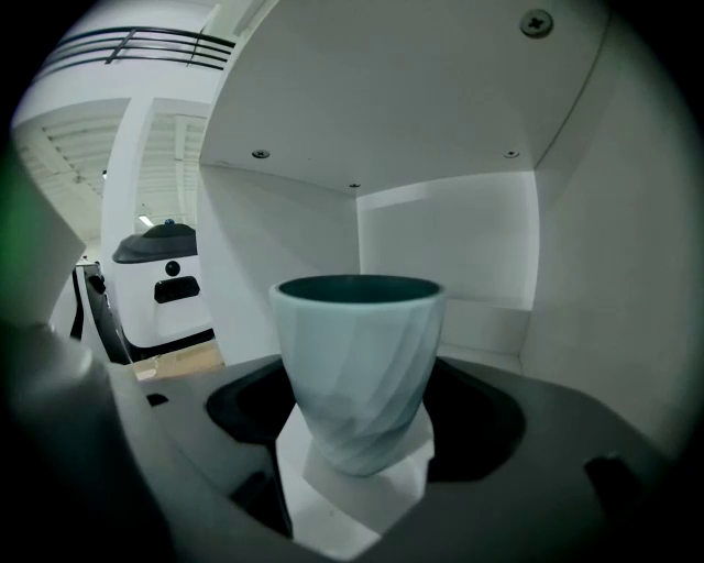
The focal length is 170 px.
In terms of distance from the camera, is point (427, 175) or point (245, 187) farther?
point (427, 175)

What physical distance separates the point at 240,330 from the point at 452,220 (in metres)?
0.285

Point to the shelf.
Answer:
(386,100)

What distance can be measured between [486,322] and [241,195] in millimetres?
319

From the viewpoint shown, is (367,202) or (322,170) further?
(367,202)

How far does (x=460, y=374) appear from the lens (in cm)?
5.5

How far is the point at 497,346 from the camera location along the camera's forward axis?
6.77 inches

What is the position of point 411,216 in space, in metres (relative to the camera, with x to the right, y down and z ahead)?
(0.085, -0.092, 0.233)

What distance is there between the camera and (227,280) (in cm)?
13.4

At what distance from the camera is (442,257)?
21.5 centimetres

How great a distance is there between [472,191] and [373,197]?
155mm

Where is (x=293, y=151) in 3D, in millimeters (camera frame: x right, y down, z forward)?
(-56, -114, 123)

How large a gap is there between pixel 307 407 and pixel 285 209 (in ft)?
0.602

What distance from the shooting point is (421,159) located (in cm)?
15.2

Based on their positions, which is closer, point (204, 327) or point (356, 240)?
point (356, 240)

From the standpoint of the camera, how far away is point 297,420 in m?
0.118

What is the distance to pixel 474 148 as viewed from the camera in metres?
0.117

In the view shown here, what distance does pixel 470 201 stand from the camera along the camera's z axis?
0.180 meters

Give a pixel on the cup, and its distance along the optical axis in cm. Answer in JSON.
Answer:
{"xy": [359, 363], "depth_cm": 4.5}
